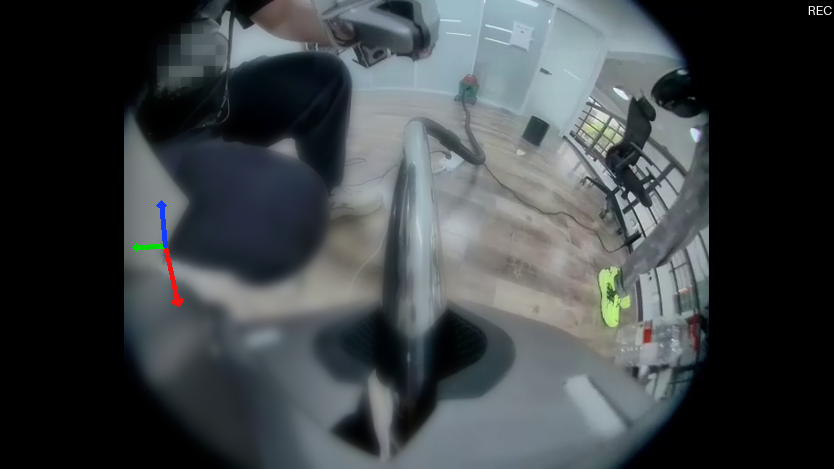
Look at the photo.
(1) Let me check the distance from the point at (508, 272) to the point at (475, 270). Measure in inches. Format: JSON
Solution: {"result_in": 5.0}
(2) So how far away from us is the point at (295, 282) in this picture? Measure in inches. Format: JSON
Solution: {"result_in": 14.3}
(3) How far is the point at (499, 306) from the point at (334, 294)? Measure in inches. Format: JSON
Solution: {"result_in": 20.2}
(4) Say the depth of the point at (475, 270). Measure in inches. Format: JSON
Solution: {"result_in": 16.4}
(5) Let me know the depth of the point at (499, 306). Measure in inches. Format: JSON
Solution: {"result_in": 14.2}
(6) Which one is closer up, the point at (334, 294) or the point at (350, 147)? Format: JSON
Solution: {"result": "point at (334, 294)"}
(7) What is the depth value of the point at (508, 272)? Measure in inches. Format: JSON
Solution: {"result_in": 16.3}
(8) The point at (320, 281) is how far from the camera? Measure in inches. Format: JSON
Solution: {"result_in": 15.0}
